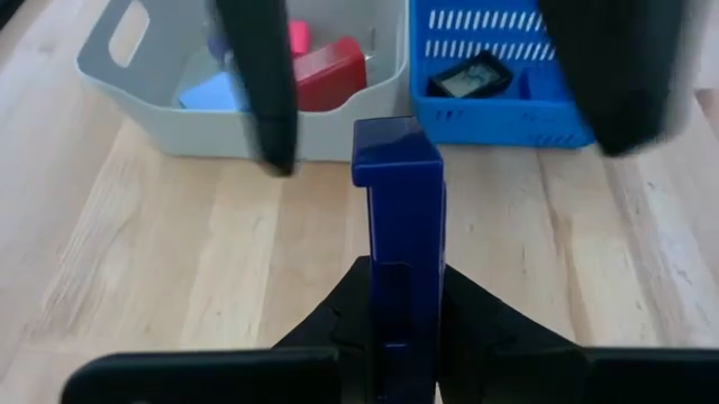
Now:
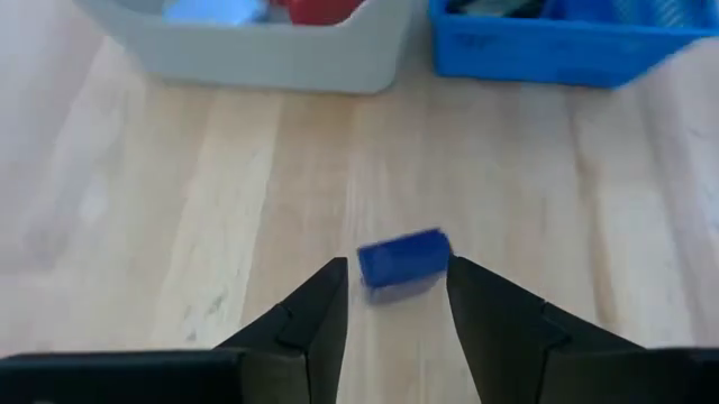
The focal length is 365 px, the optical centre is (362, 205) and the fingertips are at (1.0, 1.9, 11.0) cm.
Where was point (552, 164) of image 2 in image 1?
[526, 218]
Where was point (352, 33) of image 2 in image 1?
[346, 115]
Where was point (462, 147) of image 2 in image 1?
[446, 207]
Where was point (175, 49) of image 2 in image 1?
[189, 132]
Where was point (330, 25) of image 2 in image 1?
[330, 110]
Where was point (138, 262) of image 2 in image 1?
[155, 323]
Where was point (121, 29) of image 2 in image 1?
[139, 114]
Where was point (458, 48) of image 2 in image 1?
[438, 123]
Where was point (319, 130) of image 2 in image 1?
[318, 196]
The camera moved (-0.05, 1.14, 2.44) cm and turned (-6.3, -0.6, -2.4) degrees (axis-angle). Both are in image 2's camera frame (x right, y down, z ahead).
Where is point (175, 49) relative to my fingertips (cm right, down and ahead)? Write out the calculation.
In image 1: (189, 132)
Lens distortion: small
Without the rotation = (189, 132) rotated by (6.3, 0.6, 2.4) degrees = (193, 82)
Parallax in y = 82 - 49 = 33 px
Pixels from centre = 82 - 205 = -123 px
Depth = (focal length * move down - pixels from centre * move ahead) / parallax = (365 * 1.14 - (-123) * 2.44) / 33 = (416.1 - (-300.12)) / 33 = 716.22 / 33 = 21.7 cm
Right of the camera ~ -11.2 cm
Down from the camera ~ -9.4 cm
From the fingertips = (right, down, depth) - fingertips = (-11.2, -9.4, 21.7) - (1.0, 1.9, 11.0) = (-12.2, -11.3, 10.7) cm
Is that point where the fingertips would close? no
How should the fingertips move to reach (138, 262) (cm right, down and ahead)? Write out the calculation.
In image 1: (155, 323)
Lens distortion: small
Without the rotation = (155, 323) rotated by (6.3, 0.6, 2.4) degrees = (162, 271)
Parallax in x = 162 - 138 = 24 px
Pixels from centre = 162 - 362 = -200 px
Depth = (focal length * move right - pixels from centre * move ahead) / parallax = (365 * (-0.05) - (-200) * 2.44) / 24 = (-18.25 - (-488)) / 24 = 469.75 / 24 = 19.6 cm
Right of the camera = (x - centre x) * depth / focal length = (138 - 362) * 19.6 / 365 = -12.0 cm
Down from the camera = (y - centre y) * depth / focal length = (262 - 205) * 19.6 / 365 = 3.1 cm
From the fingertips = (right, down, depth) - fingertips = (-12.0, 3.1, 19.6) - (1.0, 1.9, 11.0) = (-13.0, 1.2, 8.6) cm
Is that point where the fingertips would close? no
